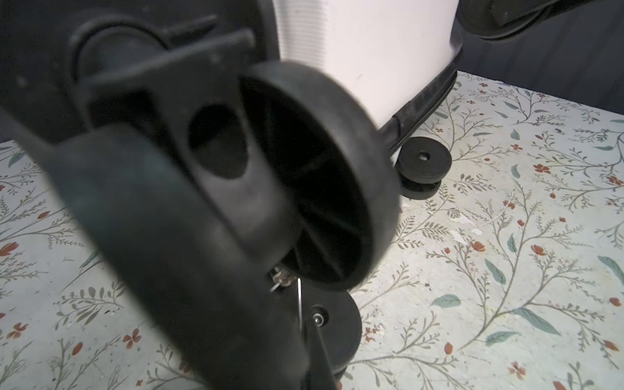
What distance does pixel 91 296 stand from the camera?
209 millimetres

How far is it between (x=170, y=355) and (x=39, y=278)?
0.15 meters

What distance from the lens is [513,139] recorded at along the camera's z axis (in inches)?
15.40

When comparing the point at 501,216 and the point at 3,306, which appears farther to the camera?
the point at 501,216

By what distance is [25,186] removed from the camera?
0.29m

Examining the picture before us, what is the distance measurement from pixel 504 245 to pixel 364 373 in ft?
0.61

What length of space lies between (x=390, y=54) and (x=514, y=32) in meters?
0.12

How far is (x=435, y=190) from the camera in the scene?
300 millimetres

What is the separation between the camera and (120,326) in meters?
0.20

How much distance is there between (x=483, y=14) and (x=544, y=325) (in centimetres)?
22.8

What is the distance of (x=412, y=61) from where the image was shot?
0.15 metres

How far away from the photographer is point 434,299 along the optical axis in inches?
8.69

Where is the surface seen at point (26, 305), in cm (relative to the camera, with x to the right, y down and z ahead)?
(-24.1, 8.7, 20.2)

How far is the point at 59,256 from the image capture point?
23.3 cm

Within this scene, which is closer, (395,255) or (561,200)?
(395,255)

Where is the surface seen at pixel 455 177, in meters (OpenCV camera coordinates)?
(0.181, -0.021, 0.328)

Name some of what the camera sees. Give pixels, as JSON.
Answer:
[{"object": "caster", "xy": [321, 182]}]

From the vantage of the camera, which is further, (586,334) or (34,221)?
(34,221)
